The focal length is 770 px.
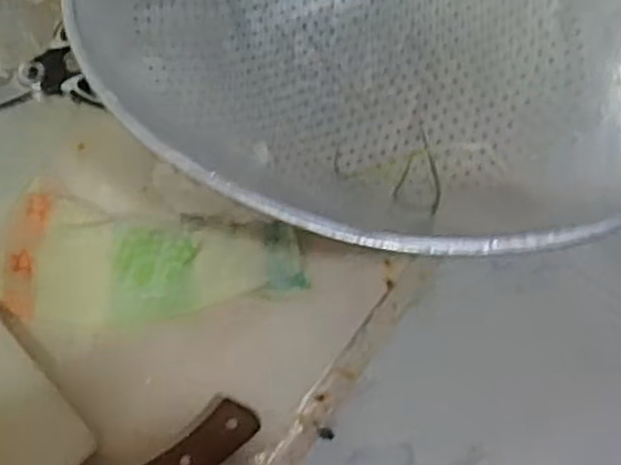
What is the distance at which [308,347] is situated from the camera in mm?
580

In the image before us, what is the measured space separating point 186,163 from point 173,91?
84 mm

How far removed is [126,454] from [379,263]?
0.237m

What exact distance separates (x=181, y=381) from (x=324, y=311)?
0.119m

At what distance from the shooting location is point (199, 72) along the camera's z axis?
0.533m

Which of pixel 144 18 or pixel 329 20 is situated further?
pixel 329 20

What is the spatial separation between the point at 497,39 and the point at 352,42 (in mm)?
104

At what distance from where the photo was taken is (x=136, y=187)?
0.596 meters

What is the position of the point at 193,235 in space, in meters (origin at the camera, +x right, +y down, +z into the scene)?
(-0.090, 0.003, 0.571)

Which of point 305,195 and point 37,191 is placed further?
point 37,191

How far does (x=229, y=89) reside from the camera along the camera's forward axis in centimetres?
54.3

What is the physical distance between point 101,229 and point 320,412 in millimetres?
208

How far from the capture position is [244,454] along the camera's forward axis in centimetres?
54.4

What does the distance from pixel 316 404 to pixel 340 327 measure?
0.061m

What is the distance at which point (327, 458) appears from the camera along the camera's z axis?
4.151 feet

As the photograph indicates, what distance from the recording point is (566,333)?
140.2 centimetres

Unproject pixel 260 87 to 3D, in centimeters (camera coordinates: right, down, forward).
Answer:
(-3.8, -10.6, 55.7)

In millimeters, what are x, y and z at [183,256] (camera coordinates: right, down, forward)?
(-96, 18, 568)

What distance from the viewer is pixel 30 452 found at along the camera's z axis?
484mm

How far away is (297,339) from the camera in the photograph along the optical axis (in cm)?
57.7
